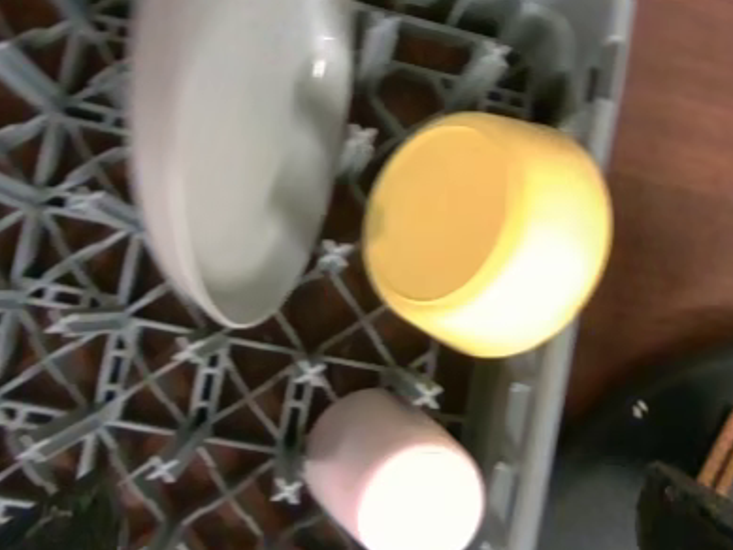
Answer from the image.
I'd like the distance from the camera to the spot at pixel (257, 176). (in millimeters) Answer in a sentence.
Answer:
The spot at pixel (257, 176) lies at roughly 289 millimeters from the camera.
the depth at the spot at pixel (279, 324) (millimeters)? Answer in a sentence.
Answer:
The camera is separated from the spot at pixel (279, 324) by 349 millimeters.
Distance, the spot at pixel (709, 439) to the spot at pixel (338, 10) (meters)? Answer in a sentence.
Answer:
The distance of the spot at pixel (709, 439) from the spot at pixel (338, 10) is about 0.340 meters.
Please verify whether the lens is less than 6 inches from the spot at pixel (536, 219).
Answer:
no
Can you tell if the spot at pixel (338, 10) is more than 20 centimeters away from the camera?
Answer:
yes
